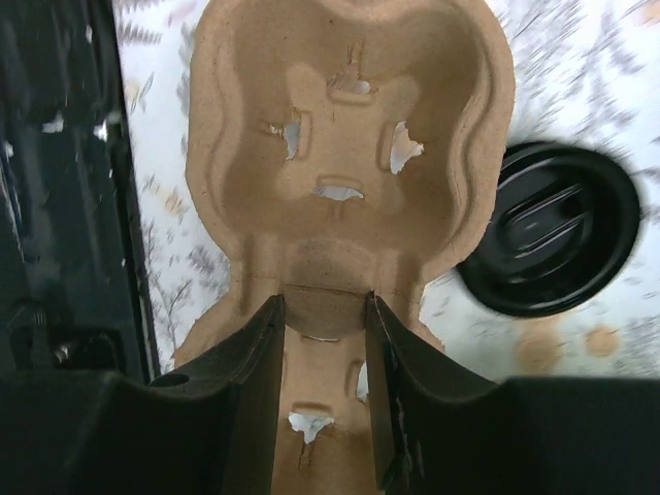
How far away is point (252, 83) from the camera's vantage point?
5.59 inches

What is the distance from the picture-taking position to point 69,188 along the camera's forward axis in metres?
0.235

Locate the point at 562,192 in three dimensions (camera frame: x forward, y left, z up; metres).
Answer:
(0.198, -0.114, 0.029)

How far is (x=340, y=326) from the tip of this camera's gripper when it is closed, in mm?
10

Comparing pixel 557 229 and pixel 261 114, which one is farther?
pixel 557 229

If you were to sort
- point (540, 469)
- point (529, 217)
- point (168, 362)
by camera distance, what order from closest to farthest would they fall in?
point (540, 469), point (529, 217), point (168, 362)

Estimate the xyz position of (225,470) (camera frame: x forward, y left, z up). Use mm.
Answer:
(66, 17, -36)

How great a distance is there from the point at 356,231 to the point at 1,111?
0.701 ft

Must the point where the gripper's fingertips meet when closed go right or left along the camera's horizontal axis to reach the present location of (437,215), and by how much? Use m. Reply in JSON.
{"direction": "right", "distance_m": 0.040}

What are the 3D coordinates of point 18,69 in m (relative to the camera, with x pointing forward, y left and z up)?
(0.215, 0.167, 0.098)

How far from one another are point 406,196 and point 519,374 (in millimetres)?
163

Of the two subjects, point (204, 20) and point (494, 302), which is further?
point (494, 302)

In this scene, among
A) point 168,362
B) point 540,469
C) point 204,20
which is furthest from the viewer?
point 168,362

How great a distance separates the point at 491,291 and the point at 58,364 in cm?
27.5

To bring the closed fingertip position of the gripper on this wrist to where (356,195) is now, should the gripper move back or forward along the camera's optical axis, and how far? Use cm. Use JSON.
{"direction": "forward", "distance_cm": 3.2}

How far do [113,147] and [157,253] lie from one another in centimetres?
6.4

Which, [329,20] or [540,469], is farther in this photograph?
[329,20]

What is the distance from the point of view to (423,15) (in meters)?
0.127

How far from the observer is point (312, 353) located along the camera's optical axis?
0.184 m

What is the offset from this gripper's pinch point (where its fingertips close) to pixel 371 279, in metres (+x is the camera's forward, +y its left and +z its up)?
(-0.004, -0.016, 0.009)

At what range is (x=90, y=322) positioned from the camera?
0.855 feet

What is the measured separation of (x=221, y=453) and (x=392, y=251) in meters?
0.100

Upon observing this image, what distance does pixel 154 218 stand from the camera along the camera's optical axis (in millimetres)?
235

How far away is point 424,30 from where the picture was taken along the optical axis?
0.432 feet

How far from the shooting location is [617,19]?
0.642ft

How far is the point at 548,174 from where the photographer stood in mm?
194

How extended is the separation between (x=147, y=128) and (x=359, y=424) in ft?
0.623
